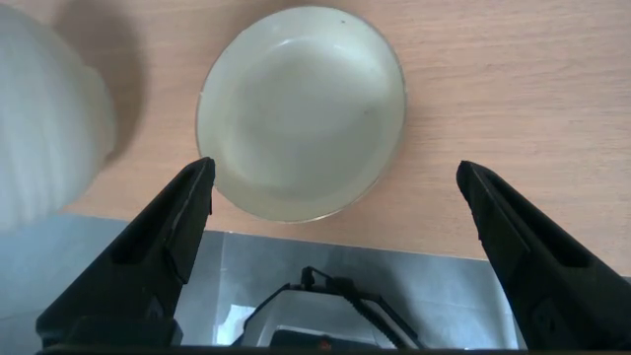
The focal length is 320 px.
Q: Estimate the camera's range to the spot at pixel (262, 208).
A: 8.6 inches
Q: The spot at pixel (228, 166) and the spot at pixel (325, 210): distance?
A: 3.2 inches
Q: what is distance of the spot at pixel (228, 166) to the camera
A: 9.4 inches
